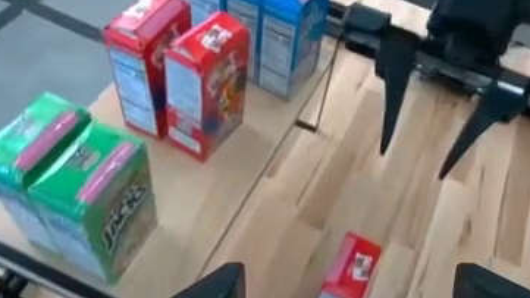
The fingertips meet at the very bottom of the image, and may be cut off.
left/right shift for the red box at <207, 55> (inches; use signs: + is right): -3.8
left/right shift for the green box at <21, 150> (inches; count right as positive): -8.0
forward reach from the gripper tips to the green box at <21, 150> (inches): 8.2
